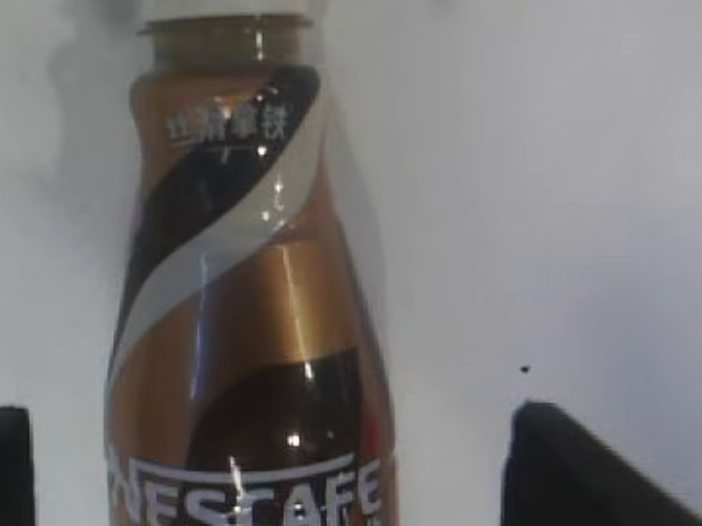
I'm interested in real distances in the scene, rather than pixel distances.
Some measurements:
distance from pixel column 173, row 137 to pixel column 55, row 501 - 10.3 centimetres
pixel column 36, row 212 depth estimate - 20.8 centimetres
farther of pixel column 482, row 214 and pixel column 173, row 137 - pixel column 482, row 214
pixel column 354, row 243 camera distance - 22.1 centimetres
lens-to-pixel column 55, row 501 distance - 22.5 centimetres
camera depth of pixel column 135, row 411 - 17.4 centimetres
